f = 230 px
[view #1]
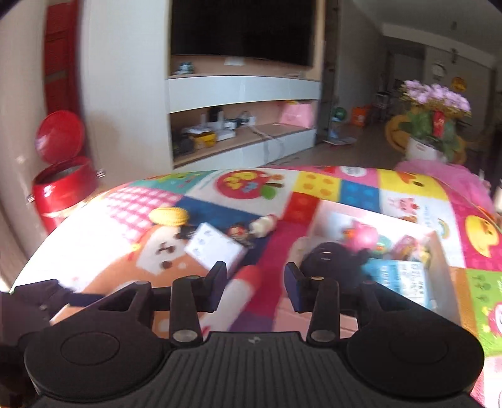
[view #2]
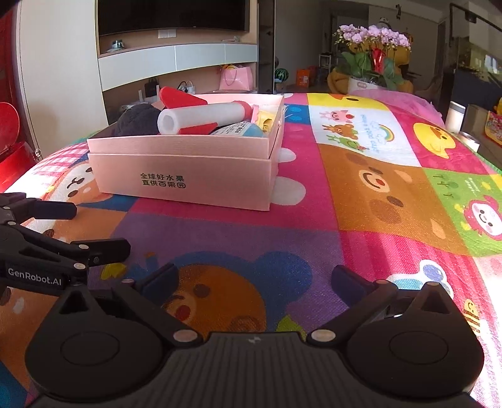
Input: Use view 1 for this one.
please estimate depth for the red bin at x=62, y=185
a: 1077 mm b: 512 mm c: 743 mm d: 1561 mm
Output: b
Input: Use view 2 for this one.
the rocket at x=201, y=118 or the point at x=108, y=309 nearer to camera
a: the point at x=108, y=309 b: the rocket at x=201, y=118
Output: a
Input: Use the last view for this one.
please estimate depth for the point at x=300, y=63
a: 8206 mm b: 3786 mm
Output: b
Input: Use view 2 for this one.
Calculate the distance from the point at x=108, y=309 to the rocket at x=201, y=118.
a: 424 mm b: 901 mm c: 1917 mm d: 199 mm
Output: d
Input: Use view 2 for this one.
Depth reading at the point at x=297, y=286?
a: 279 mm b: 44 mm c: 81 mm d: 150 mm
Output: d
